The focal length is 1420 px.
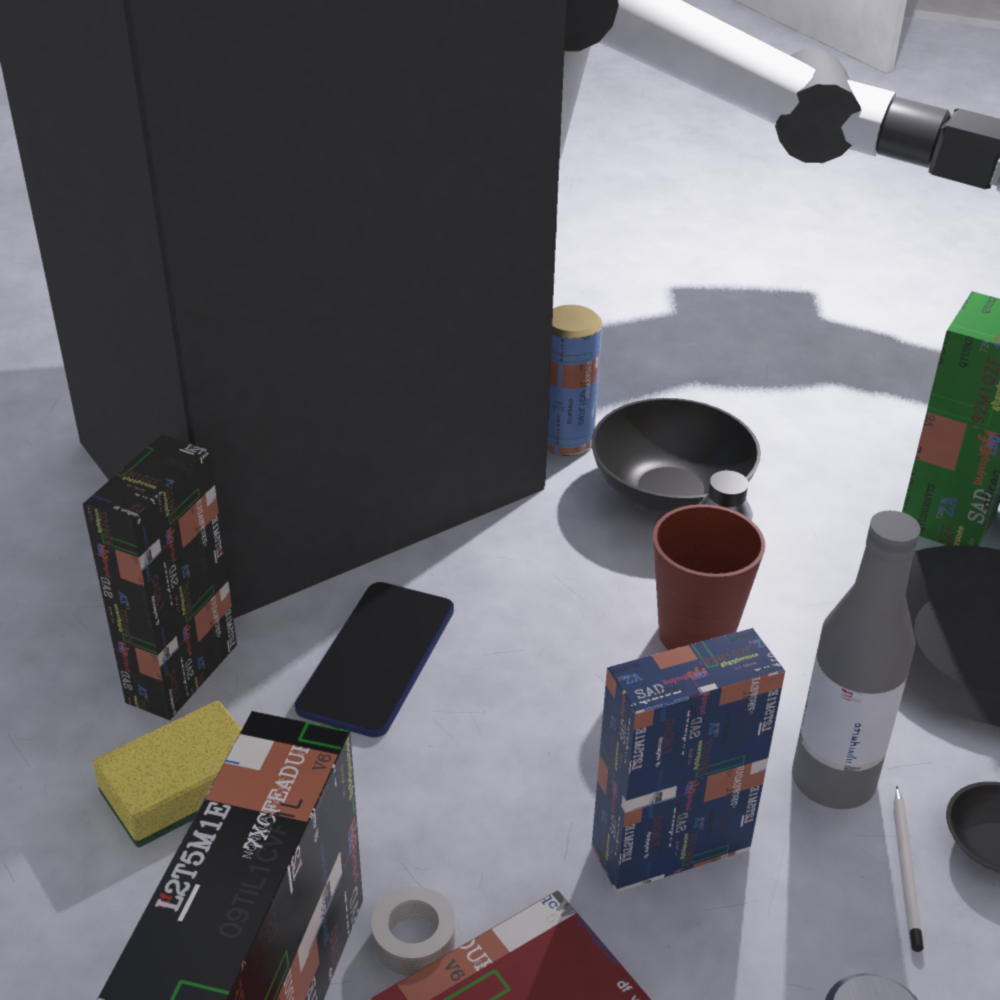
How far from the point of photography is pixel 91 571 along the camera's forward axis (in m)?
1.169

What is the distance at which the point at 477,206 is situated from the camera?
41.21 inches

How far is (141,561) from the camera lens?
3.105 ft

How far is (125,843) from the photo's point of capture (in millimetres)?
954

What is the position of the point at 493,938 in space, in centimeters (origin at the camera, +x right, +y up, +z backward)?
(-0.4, -27.5, -88.8)

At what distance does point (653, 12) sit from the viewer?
1200 millimetres

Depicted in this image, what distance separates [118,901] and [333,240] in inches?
18.32

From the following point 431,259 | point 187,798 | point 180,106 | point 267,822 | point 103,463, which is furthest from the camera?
point 103,463

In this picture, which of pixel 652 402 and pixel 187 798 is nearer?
pixel 187 798

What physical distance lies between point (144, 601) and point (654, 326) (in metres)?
0.702

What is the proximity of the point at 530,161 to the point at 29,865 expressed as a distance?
60.7cm

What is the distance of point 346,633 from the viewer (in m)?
1.104

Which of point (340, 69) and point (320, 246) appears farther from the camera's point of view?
point (320, 246)

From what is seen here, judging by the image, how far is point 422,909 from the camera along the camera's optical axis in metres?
0.905

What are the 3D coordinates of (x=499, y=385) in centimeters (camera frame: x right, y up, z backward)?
(0.0, 9.4, -116.1)

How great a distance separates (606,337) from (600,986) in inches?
30.04

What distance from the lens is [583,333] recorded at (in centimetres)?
122.2
